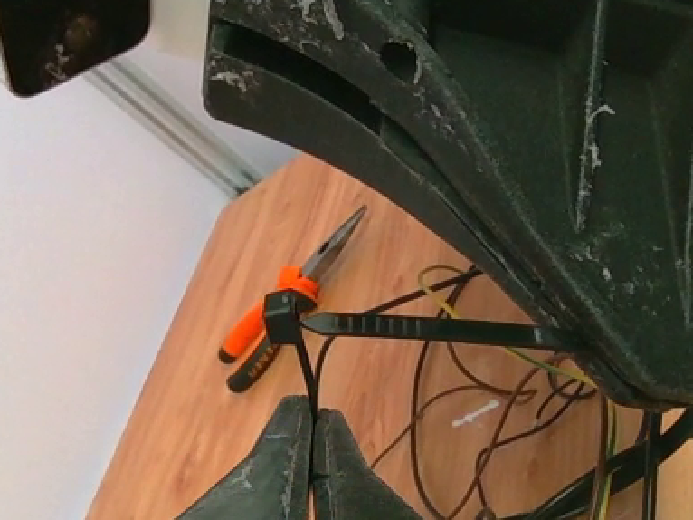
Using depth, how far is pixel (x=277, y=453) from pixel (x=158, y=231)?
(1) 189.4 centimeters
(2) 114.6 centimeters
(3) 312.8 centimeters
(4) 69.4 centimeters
(4)
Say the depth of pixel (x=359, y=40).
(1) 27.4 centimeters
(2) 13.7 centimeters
(2)
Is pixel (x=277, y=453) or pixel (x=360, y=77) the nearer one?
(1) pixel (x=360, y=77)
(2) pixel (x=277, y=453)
(2)
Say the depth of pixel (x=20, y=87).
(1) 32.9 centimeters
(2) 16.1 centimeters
(2)
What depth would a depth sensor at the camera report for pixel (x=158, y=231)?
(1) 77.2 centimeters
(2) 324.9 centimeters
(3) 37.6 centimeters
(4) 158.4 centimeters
(1)
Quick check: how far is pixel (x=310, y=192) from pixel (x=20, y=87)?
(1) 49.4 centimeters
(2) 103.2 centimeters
(1)
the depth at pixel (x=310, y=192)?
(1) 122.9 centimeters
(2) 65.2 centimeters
(2)
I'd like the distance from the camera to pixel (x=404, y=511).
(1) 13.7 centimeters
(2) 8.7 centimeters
(2)
